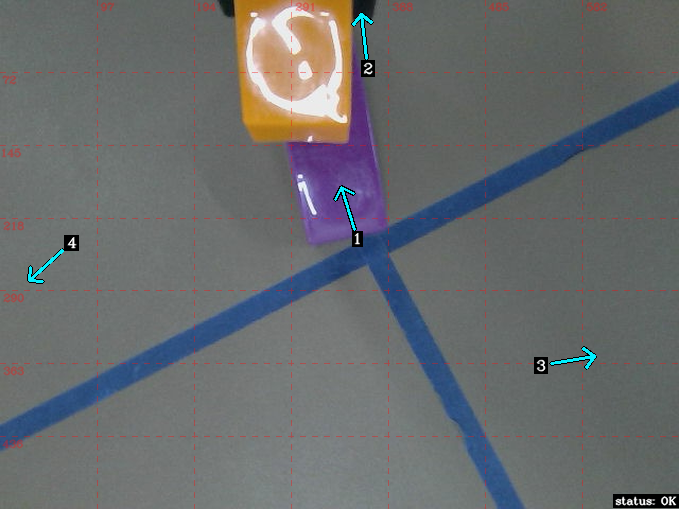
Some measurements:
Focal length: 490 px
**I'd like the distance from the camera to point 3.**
20.5 cm

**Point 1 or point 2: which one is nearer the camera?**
Point 2

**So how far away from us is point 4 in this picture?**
20.1 cm

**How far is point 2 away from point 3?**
16.3 cm

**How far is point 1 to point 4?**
13.5 cm

